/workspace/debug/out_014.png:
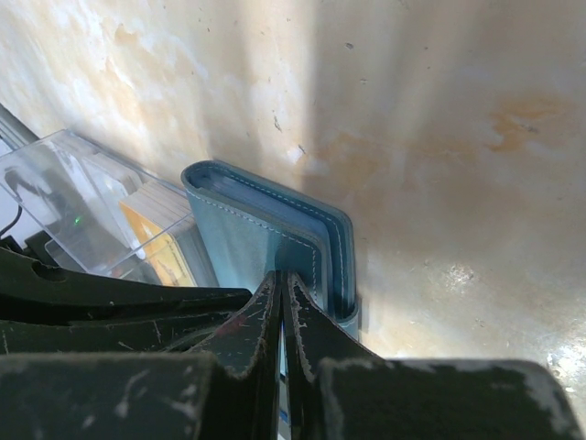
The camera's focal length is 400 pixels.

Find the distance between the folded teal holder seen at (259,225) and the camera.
14.0 centimeters

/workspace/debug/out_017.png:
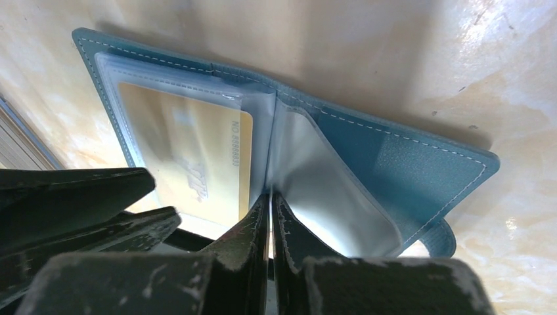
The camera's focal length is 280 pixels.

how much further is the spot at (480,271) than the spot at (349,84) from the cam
4.4 centimeters

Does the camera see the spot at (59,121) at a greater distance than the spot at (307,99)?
yes

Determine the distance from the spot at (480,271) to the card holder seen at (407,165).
8.4 centimeters

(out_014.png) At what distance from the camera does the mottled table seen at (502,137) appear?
8.0 centimeters

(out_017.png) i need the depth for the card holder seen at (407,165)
10.2 centimeters

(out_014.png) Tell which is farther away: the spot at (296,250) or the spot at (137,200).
the spot at (137,200)

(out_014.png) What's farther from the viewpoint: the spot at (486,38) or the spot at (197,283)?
the spot at (197,283)

